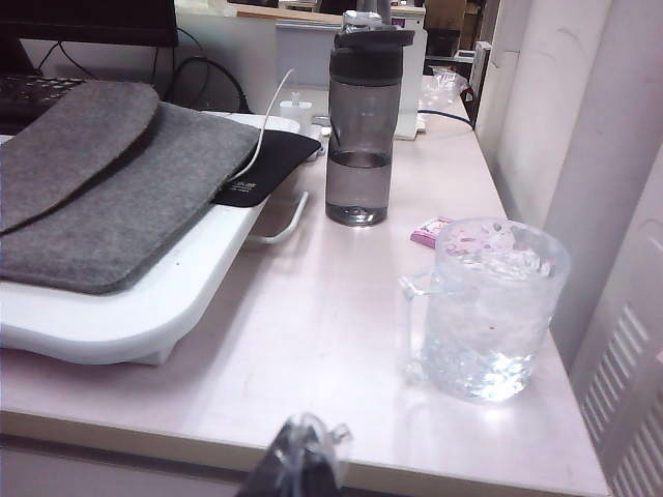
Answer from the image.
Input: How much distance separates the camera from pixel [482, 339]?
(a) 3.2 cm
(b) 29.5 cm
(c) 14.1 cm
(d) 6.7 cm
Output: b
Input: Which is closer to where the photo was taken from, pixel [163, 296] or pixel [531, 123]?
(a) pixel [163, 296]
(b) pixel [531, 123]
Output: a
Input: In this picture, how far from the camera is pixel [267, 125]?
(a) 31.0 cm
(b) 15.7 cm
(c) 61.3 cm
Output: c
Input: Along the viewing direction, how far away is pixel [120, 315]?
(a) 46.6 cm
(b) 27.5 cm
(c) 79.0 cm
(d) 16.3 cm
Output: b
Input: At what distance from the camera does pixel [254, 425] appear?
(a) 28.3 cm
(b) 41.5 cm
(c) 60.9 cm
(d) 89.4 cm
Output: a
